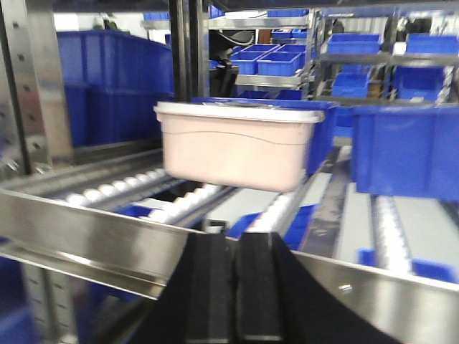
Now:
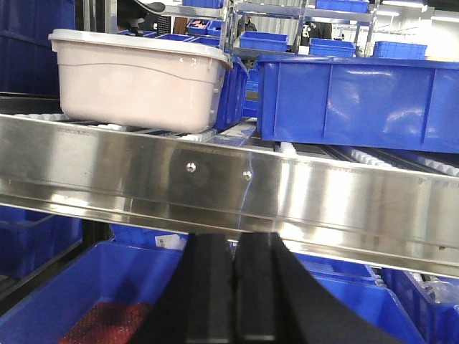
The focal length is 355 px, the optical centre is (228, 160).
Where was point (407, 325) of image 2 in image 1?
out of view
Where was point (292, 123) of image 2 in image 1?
[390, 176]
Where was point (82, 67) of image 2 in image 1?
[183, 135]
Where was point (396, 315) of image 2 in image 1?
out of view
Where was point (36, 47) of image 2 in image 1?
[141, 98]
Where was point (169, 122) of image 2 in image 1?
[262, 183]
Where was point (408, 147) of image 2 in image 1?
out of view
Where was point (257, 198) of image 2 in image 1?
[359, 310]
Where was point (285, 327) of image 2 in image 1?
on the gripper
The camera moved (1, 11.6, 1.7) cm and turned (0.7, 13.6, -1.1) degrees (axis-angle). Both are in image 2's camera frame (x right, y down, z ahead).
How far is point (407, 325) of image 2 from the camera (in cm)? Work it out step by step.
In image 1: out of view, so can't triangulate
Depth ≈ 74.4 cm
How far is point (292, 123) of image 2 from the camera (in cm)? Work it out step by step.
In image 1: (390, 176)
Lens distortion: small
Without the rotation = (390, 176) rotated by (-0.7, -13.6, 1.1) degrees = (296, 181)
Disparity in y = 181 - 123 = 58 px
Pixels from centre = 181 - 160 = 21 px
Depth = (focal length · move down - pixels from centre · move ahead) / disparity = (355 · 11.6 - 21 · 1.7) / 58 = (4118 - 35.7) / 58 = 4082.3 / 58 = 70.4 cm
